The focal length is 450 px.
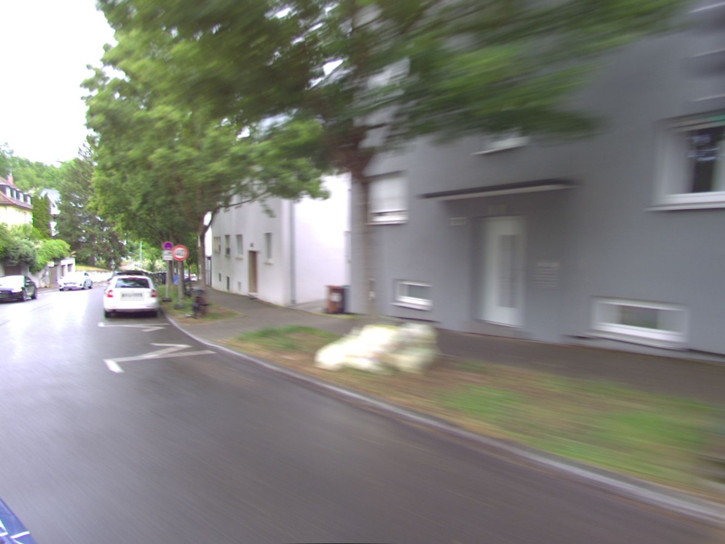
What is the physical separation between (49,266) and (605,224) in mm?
51897

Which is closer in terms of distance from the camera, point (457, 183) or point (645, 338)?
point (645, 338)

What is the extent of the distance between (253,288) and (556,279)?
59.0 feet

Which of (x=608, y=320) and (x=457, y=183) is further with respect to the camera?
(x=457, y=183)

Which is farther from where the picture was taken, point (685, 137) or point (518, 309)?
point (518, 309)

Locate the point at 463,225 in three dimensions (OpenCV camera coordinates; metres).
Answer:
(2.04, -0.91, 9.27)

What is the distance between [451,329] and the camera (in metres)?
9.67

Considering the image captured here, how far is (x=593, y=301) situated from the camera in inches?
289

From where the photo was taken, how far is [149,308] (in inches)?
597

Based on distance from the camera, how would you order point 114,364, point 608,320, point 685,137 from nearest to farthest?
point 685,137 → point 608,320 → point 114,364

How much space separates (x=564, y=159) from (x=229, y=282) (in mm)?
23777

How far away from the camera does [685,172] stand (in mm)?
6589

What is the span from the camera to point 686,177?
21.8ft

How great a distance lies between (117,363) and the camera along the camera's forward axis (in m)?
18.2

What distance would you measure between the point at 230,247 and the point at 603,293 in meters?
24.9

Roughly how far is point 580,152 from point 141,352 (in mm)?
13952

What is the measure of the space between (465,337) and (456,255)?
1.74 m

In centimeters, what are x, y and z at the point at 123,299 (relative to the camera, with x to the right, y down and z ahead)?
(-806, 89, 1485)

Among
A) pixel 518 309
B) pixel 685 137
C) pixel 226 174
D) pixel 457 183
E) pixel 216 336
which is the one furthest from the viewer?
pixel 226 174

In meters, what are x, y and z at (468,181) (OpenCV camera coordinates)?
(2.11, -1.77, 9.18)

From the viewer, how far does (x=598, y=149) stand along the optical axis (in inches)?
283

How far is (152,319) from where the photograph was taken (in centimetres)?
1477

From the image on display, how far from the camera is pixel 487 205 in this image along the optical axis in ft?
28.8
